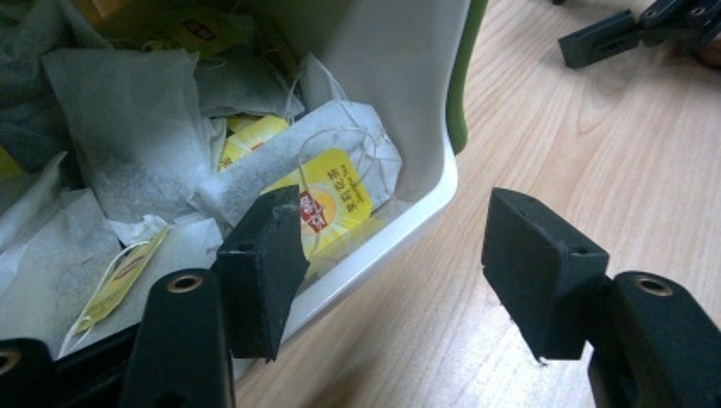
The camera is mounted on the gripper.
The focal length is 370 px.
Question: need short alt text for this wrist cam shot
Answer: Robot gripper at a bin of tea bags

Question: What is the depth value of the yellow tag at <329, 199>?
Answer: 11.7 centimetres

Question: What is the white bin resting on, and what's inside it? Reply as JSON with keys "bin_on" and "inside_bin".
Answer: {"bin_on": "wood-grain table", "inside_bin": "tea bags"}

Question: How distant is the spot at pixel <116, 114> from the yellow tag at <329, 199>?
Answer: 6.6 centimetres

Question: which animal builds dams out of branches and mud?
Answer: The beaver

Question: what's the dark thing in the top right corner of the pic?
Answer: It's a black jointed mechanical part that looks like part of another robot gripper.

